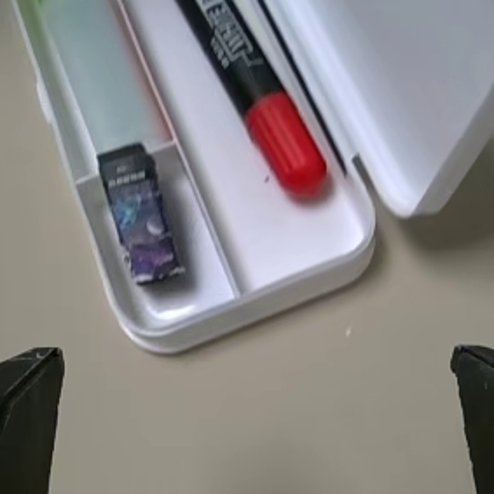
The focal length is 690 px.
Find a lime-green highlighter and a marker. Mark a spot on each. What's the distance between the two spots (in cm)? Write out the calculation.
Lime-green highlighter: at (100, 63), depth ≈ 24.7 cm
Marker: at (274, 124), depth ≈ 22.1 cm
Difference in the image plane ≈ 6.7 cm
Depth difference = 24.7 - 22.1 = 2.6 cm
Total distance = √(difference in the image plane² + depth difference²) = √(6.7² + 2.6²) = 7.2 cm
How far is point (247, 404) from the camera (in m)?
0.206
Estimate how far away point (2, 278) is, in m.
0.234
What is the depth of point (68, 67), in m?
0.250
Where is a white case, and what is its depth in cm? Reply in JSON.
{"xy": [418, 20], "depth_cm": 17.8}
